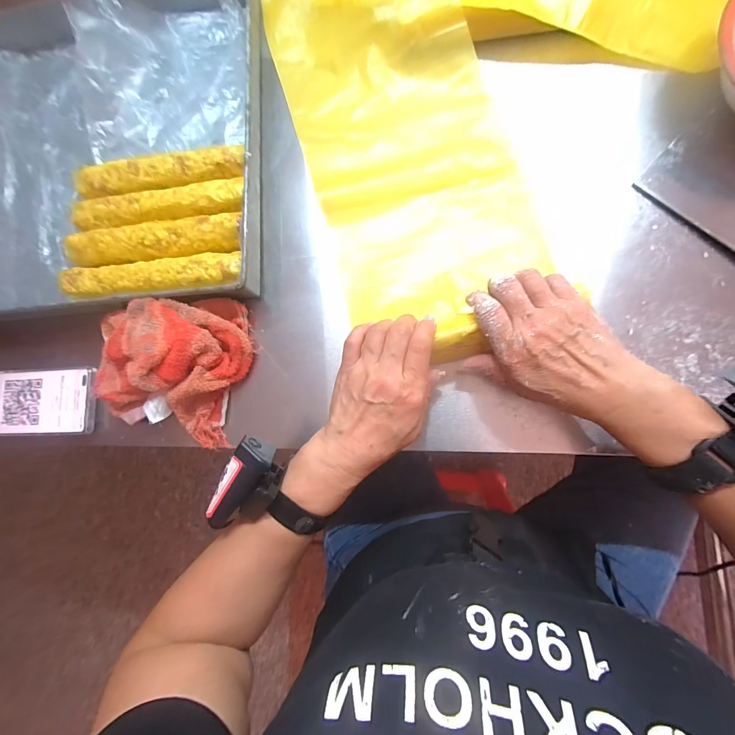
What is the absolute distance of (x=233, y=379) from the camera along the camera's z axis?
1.184 feet

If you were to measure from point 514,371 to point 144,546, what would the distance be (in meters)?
1.926

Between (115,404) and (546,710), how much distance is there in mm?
426

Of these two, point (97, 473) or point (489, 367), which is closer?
point (489, 367)

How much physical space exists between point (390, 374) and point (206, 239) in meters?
0.255

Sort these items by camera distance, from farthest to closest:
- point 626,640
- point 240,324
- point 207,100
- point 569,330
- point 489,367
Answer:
point 207,100 → point 240,324 → point 489,367 → point 569,330 → point 626,640

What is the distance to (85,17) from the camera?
39.2 centimetres

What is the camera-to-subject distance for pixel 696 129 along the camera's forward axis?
337mm

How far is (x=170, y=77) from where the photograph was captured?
0.430 m

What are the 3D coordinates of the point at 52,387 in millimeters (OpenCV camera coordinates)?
(-360, 23, 399)

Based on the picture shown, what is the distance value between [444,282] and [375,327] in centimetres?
10.1

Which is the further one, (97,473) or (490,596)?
(97,473)

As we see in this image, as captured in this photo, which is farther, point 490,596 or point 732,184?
point 732,184

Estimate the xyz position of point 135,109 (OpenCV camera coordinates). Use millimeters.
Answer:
(-284, -316, 427)

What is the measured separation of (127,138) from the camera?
42.4cm

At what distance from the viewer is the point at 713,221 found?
0.320 metres

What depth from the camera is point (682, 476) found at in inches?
9.31

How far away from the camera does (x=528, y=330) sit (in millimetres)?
274

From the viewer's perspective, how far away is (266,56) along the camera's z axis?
423 mm

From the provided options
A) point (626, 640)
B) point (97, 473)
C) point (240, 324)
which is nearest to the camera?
point (626, 640)

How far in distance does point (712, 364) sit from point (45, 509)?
71.87 inches

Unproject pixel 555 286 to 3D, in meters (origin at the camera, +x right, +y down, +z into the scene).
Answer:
(0.152, -0.065, 0.282)

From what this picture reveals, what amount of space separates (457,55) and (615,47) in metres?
0.154
